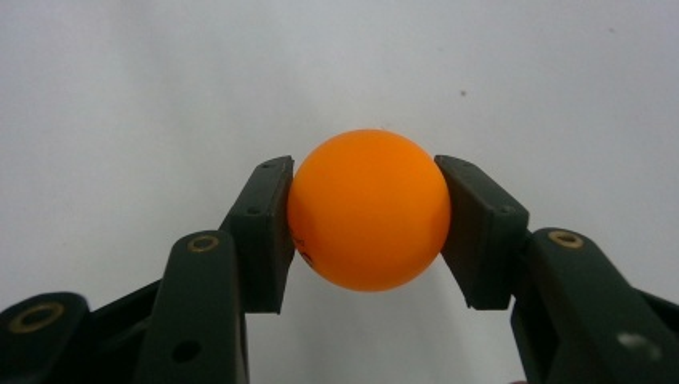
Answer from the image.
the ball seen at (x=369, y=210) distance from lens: 8 cm
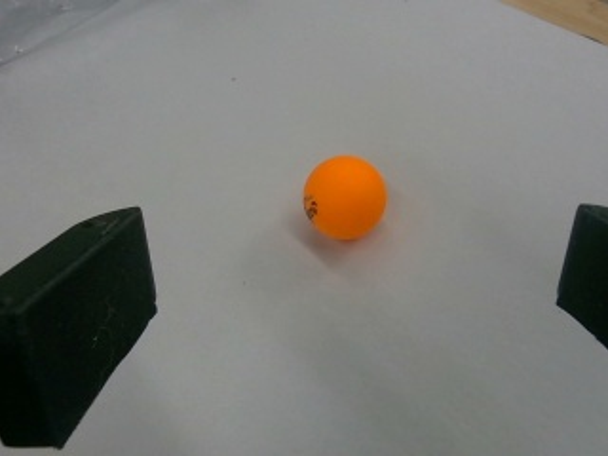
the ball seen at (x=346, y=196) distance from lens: 19 cm
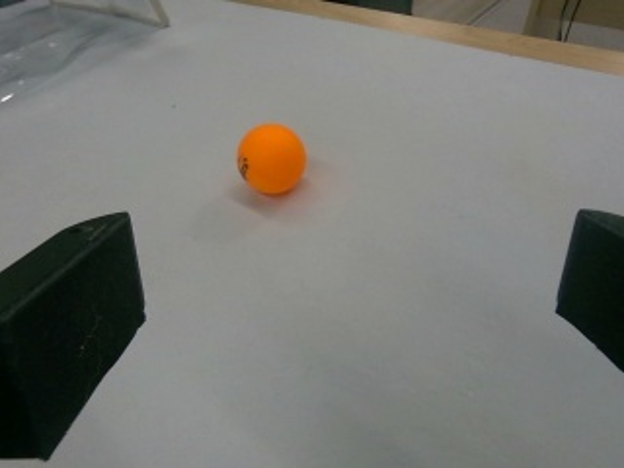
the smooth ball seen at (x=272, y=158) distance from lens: 23 cm
